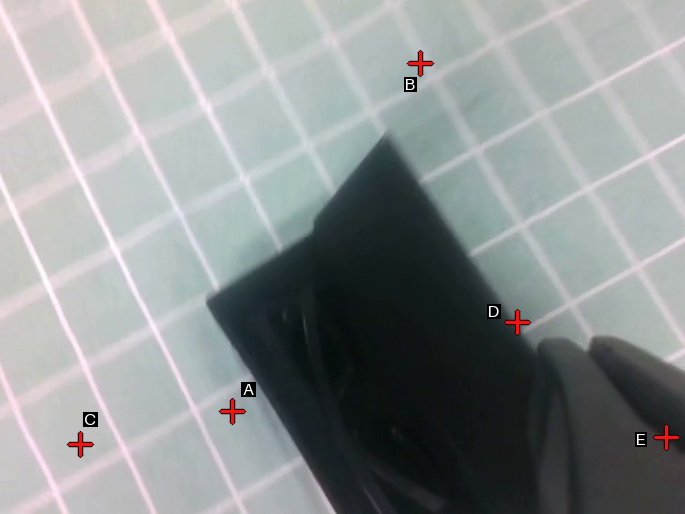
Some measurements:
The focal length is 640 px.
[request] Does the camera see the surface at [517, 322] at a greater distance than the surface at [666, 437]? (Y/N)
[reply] Y.
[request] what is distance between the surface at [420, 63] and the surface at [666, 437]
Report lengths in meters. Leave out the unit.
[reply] 0.324
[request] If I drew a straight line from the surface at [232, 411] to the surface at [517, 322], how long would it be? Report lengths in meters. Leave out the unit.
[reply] 0.153
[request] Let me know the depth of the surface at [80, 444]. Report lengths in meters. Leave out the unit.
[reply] 0.329
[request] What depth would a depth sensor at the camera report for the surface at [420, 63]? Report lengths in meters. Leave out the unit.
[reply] 0.360
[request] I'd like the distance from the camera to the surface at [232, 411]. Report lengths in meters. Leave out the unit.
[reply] 0.328
